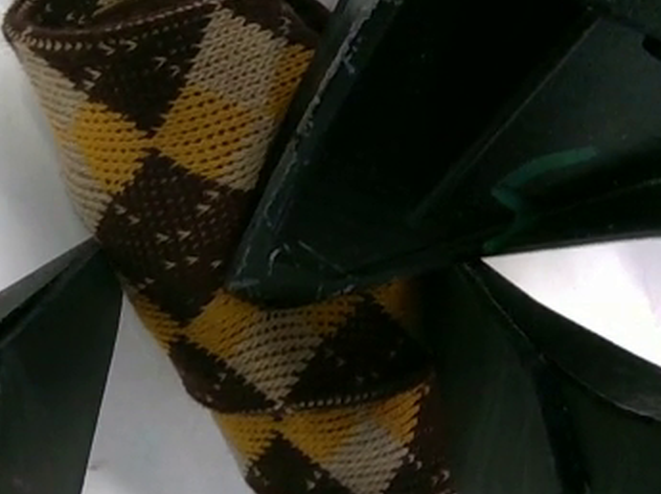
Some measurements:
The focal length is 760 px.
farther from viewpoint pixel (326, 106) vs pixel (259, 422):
pixel (259, 422)
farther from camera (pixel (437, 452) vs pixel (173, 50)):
pixel (437, 452)
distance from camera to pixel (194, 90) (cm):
12.1
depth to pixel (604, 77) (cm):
9.7
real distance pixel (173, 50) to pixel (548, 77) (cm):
5.9
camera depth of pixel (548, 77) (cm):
9.6
